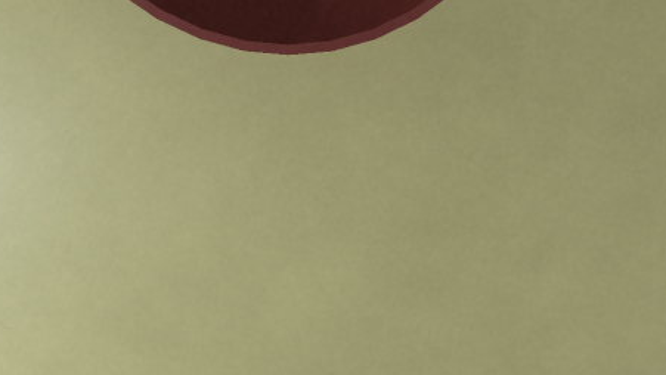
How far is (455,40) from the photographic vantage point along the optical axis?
0.733 ft

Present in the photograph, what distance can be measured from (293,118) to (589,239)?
0.13m

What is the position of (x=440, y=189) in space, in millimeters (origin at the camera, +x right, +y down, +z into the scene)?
(43, 1, 241)

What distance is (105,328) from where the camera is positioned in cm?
27.4

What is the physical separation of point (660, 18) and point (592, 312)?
0.394ft

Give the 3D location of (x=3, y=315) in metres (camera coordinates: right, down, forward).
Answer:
(-0.143, 0.056, 0.276)

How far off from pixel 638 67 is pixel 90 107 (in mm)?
207

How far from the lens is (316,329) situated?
0.27 meters

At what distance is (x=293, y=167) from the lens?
0.800 feet

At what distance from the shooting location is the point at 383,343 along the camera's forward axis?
10.42 inches

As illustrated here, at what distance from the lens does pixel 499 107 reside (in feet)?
0.75

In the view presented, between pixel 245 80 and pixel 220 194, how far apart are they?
1.85 inches

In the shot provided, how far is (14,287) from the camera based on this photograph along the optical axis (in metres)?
0.27

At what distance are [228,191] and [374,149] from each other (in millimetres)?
61

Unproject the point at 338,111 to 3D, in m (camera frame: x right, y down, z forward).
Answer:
(0.002, -0.029, 0.235)

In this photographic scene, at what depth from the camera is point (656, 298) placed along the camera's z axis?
0.25m

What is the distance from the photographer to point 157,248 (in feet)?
0.85
